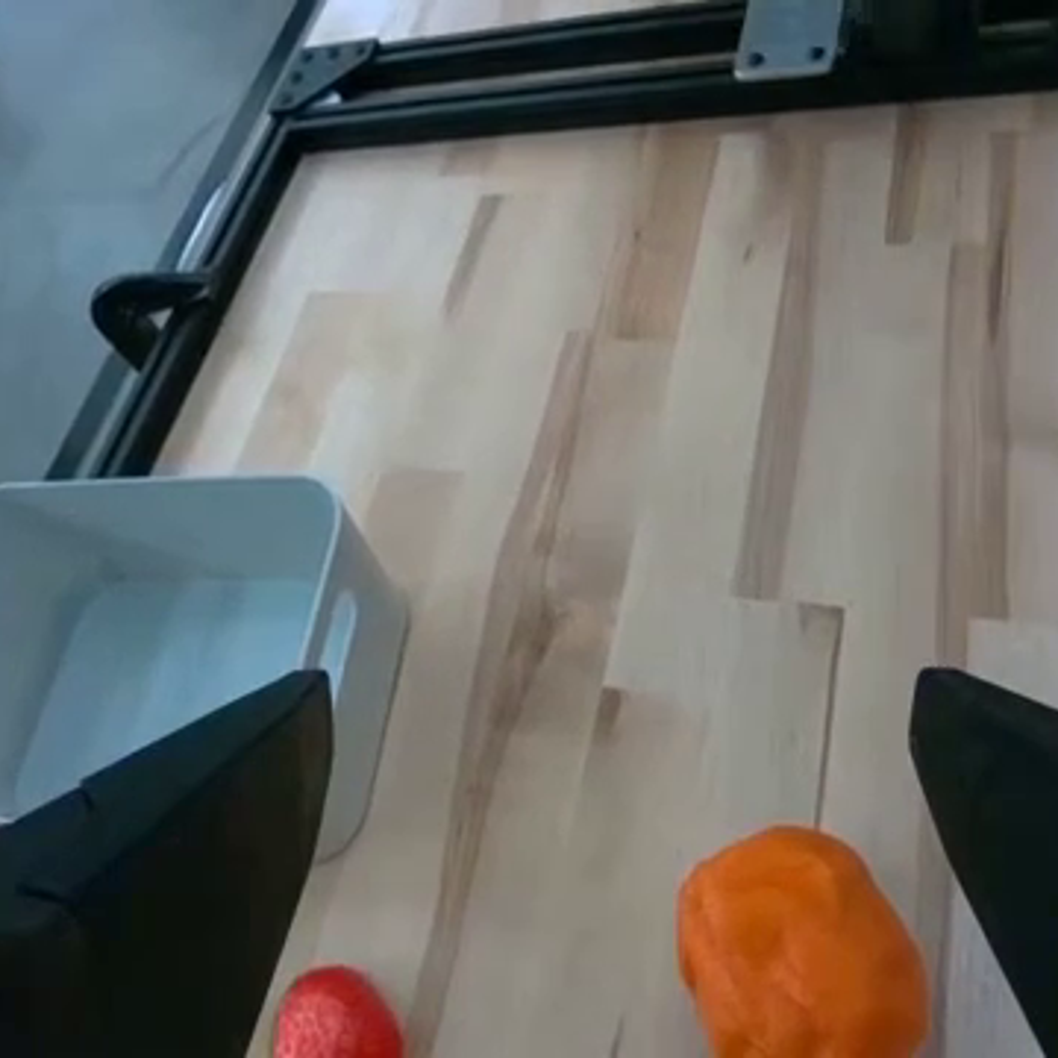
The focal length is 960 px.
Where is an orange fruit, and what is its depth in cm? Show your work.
Pixel: (797, 941)
Opposite edges: (677, 940), (915, 940)
Size in pixels = 915 - 677 = 238 px
True size ≈ 6.5 cm
Depth = focal length × true size / size in pixels = 960 × 6.5 / 238 = 26.2 cm
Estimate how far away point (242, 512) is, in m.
0.394
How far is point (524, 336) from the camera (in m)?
0.474
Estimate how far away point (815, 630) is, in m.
0.360
